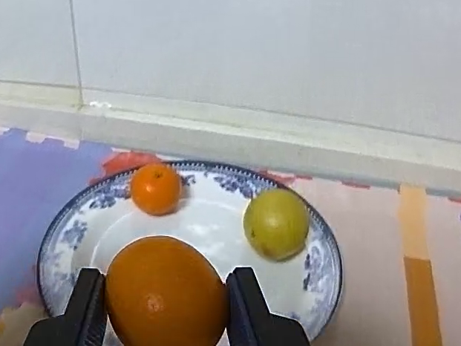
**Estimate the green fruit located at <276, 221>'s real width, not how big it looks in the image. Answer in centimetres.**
4.6 cm

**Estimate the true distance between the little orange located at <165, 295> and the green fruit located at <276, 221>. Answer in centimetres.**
22.0 cm

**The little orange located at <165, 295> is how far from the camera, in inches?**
4.0 in

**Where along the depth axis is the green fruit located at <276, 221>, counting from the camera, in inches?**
12.1 in

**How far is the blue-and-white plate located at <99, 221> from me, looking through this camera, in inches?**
14.1 in

